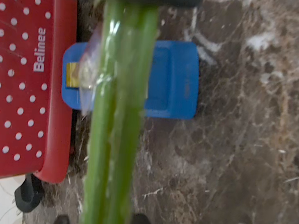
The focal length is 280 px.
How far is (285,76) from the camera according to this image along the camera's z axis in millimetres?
161

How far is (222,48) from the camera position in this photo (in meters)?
0.18

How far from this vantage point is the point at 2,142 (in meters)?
0.26

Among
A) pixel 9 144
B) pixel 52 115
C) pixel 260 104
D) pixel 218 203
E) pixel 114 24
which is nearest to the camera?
pixel 114 24

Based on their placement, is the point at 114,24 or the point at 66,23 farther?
the point at 66,23

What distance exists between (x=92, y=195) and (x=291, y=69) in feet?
0.42

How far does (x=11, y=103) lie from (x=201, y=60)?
0.604 ft

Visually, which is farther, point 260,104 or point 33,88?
point 33,88

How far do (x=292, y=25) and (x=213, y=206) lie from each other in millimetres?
113

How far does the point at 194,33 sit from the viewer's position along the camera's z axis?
0.20 metres

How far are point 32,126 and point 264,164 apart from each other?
0.698 ft

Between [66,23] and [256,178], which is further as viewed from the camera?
[66,23]

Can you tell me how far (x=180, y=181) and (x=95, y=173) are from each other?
149 millimetres

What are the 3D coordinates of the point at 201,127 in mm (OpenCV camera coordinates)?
(33, 9, 200)

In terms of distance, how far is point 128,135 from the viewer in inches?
2.91

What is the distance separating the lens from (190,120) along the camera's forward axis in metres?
0.21

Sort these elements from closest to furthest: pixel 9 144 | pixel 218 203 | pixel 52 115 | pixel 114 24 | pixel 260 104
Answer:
pixel 114 24, pixel 260 104, pixel 218 203, pixel 9 144, pixel 52 115

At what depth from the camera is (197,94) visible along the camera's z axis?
0.20 metres

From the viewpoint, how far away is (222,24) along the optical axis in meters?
0.18

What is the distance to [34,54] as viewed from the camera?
26.5cm

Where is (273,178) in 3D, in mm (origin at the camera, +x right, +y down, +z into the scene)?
(65, 32, 170)

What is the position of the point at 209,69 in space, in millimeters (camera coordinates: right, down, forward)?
(39, -28, 193)

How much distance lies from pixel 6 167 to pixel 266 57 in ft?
0.81
